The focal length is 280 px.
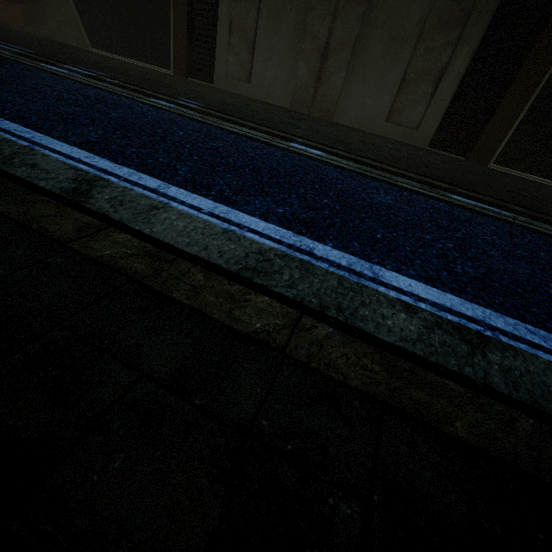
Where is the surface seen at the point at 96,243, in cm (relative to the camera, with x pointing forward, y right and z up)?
(149, -97, 17)

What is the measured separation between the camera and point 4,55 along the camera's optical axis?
19.7 ft

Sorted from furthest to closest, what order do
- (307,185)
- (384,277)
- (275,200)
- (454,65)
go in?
(454,65), (307,185), (275,200), (384,277)

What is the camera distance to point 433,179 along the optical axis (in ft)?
16.2

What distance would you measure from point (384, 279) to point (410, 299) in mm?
212

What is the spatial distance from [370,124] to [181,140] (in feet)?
24.5

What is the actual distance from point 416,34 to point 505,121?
3.42 m

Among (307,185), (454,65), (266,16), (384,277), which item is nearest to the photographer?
(384,277)

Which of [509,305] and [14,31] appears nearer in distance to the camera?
[509,305]

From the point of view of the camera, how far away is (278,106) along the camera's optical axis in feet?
30.7

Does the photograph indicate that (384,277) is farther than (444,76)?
No

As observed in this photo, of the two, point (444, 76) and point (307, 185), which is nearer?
point (307, 185)

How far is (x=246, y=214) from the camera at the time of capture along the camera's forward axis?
223cm

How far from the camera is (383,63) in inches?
316

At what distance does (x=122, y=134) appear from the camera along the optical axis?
3223 mm

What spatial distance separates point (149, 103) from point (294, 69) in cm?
591

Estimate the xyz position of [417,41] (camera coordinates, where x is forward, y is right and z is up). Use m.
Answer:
(7.50, 3.86, 6.36)

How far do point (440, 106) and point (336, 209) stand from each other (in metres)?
7.91

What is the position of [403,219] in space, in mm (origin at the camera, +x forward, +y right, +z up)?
(2941, 1356, 602)

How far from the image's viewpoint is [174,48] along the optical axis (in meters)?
10.1

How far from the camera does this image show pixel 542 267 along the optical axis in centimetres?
267

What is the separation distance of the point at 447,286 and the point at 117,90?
6.75 meters

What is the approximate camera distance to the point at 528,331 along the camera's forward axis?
1736 millimetres
